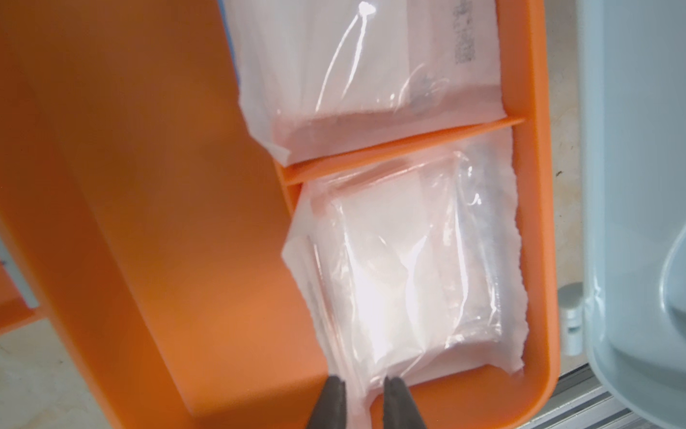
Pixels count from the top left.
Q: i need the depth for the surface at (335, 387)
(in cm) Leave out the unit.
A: 8.8
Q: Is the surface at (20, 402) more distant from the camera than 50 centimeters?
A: no
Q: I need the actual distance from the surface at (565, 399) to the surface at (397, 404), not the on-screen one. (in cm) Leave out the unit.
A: 31.1
